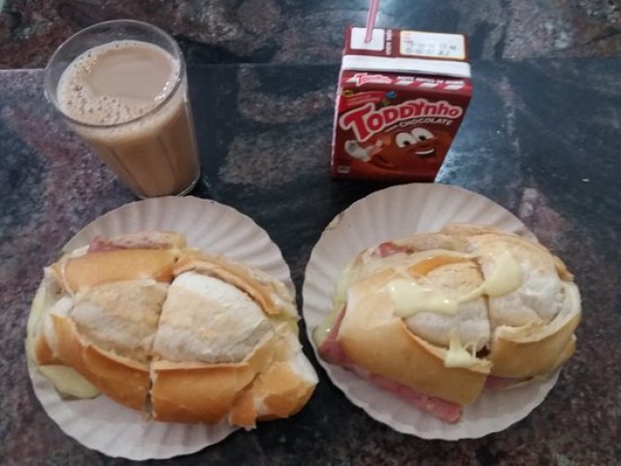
Verify: width of the white paper plate at 204,236 > 8 centimetres? Return a boolean.
true

Compute the real length of the clear drinking glass. Round it. Tell me briefly.
Roughly 11 centimetres.

What's the depth to the pink ham slice at 387,383? Round it. Answer in a sentence.
I'd estimate 53 centimetres.

Find the true width of the clear drinking glass. Round it. Tell me briefly.
The clear drinking glass: about 7 centimetres.

